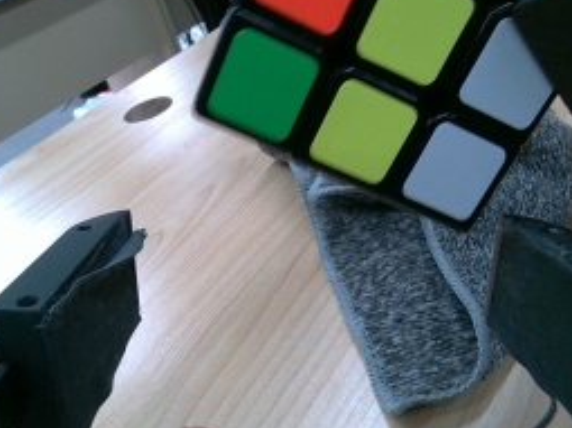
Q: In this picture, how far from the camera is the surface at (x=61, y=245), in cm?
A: Measured from the camera, the surface at (x=61, y=245) is 8.6 centimeters away.
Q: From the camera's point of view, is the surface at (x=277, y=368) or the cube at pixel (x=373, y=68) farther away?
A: Of the two, the cube at pixel (x=373, y=68) and the surface at (x=277, y=368), the farther is the surface at (x=277, y=368).
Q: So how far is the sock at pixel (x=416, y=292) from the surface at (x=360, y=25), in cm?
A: A string stretched from the sock at pixel (x=416, y=292) to the surface at (x=360, y=25) would measure 14.5 centimeters.
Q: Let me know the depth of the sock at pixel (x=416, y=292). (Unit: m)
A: The z-distance from the camera to the sock at pixel (x=416, y=292) is 0.209 meters.
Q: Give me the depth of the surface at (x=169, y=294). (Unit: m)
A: Along the camera's viewing axis, the surface at (x=169, y=294) is 0.249 meters out.
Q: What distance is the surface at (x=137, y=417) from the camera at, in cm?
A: Relative to the camera, the surface at (x=137, y=417) sits at a depth of 19.4 centimeters.
